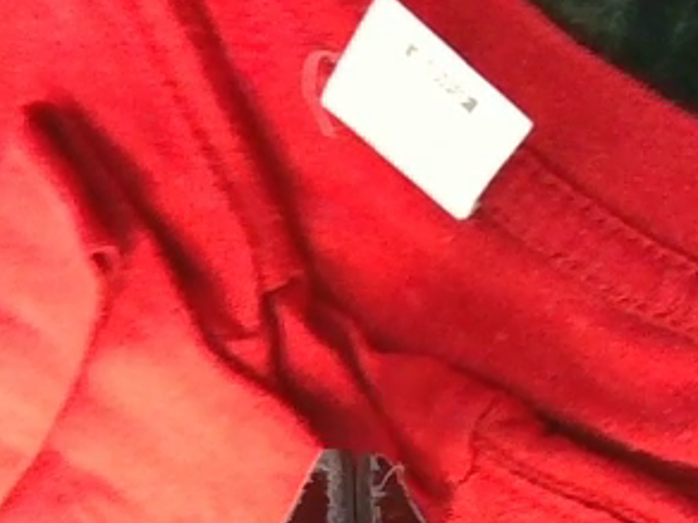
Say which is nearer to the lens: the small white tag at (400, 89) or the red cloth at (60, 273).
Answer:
the small white tag
